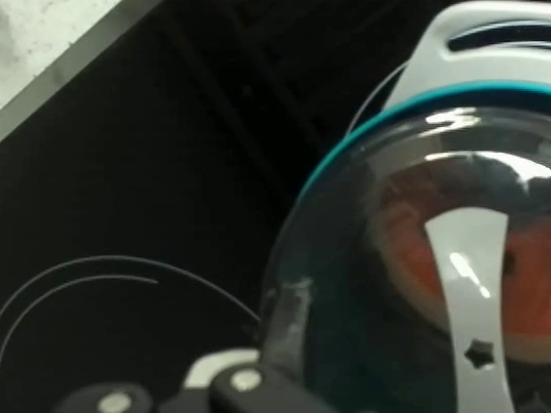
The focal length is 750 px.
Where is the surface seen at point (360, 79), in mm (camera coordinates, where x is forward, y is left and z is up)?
(263, -30, 45)

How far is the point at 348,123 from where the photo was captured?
0.27 m

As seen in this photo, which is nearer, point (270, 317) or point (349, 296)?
point (270, 317)

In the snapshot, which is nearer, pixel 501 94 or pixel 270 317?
pixel 270 317

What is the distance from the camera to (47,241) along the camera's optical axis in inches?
13.22

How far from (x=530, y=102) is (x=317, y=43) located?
4.65 inches

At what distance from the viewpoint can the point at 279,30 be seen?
0.27 meters

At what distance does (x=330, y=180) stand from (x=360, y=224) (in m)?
0.01

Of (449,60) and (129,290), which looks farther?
(129,290)

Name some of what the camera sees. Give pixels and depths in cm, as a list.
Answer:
- grey handle (472, 279): 15.9 cm

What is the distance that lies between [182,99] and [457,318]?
16.5cm

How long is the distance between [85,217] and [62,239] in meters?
0.02

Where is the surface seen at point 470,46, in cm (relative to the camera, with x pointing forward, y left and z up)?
(17.1, -4.5, 3.7)

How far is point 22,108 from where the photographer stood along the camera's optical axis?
12.62 inches

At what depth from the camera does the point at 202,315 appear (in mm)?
316

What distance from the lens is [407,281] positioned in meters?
0.17

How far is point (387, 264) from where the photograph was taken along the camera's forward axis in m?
0.17

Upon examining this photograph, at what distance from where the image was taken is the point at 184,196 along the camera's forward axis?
0.30 meters
